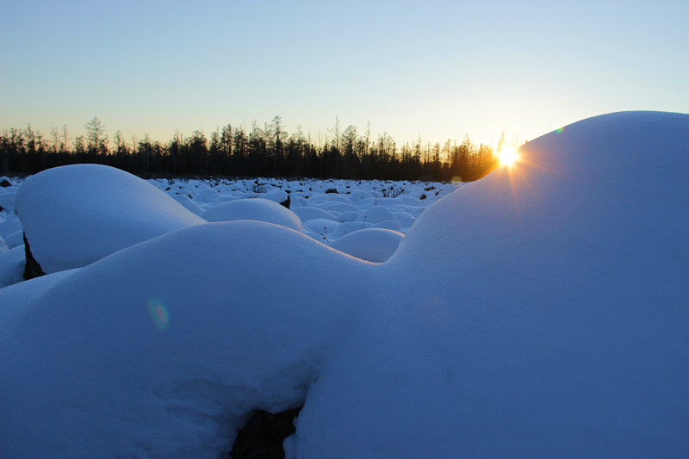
Measured in 3D, the distance from the snow bank at (92, 214) to the dark rock at (264, 435) is 149 centimeters.
Between pixel (219, 265) and pixel (137, 288), the distance is 23 centimeters.
The distance from the camera to pixel (219, 265) comes out to 124 centimeters.
Out of the snow bank at (92, 214) and the dark rock at (264, 435), the one further from the camera is the snow bank.
Looking through the camera, pixel (137, 288) is about 119 centimeters away.
In camera coordinates, pixel (277, 292) has a depth of 120 centimeters.
Pixel (544, 382) is at a depth of 100 centimeters.
The distance separating pixel (277, 292) and pixel (544, 382) is roughly 73 centimeters.
